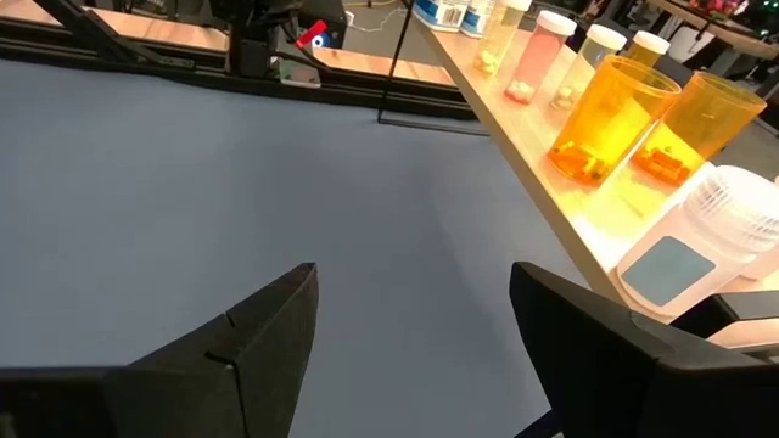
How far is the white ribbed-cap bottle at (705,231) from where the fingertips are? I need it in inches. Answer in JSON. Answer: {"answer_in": 4.6}
